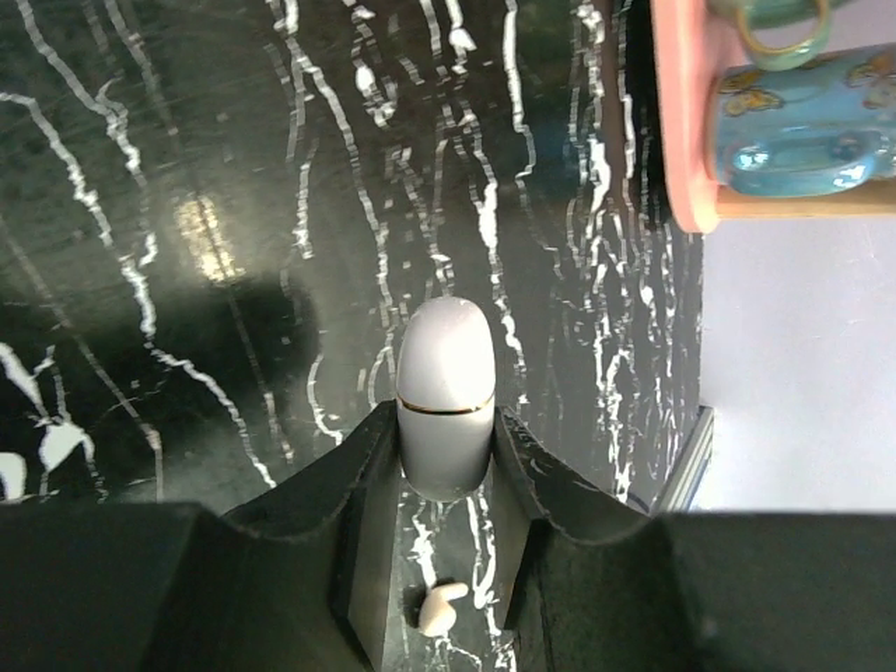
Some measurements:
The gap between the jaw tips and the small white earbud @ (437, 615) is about 5.0 inches.
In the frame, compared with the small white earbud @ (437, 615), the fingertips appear higher.
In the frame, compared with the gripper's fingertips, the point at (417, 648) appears lower.
